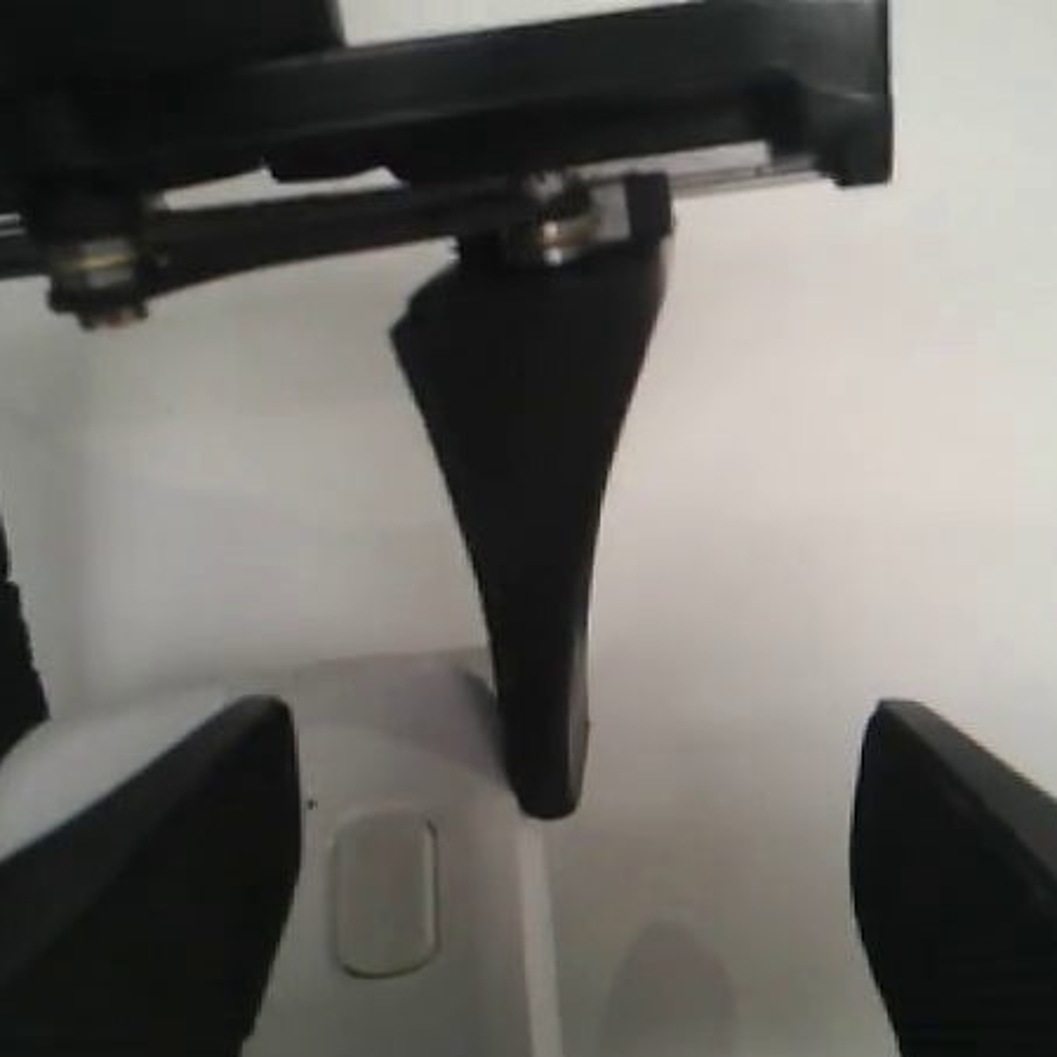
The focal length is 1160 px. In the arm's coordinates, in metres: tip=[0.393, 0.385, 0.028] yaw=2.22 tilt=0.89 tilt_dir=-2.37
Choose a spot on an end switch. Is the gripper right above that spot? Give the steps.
End switch: pixel (387, 895)
Going straight down, the gripper lands at: (614, 927)
Error right in the picture ≈ -0.024 m
Error up in the picture ≈ 0.000 m
Picture right, in the arm's axes = (cos(yaw), sin(yaw)) = (cos(2.22), sin(2.22)) = (-0.605, 0.797)
Picture up, in the arm's axes = (-sin(yaw), cos(yaw)) = (-0.797, -0.605)
Move = error right × picture right + error up × picture up = -0.024 × (-0.605, 0.797) + 0.000 × (-0.797, -0.605) = (0.015, -0.019) m
Target = tip + move = (0.393, 0.385) + (0.015, -0.019) = (0.408, 0.366) m
Distance to move = √(0.015² + (-0.019)²) = 0.024 m
Lined up (within 0.02 m)? 0.024 ≥ 0.02, so no
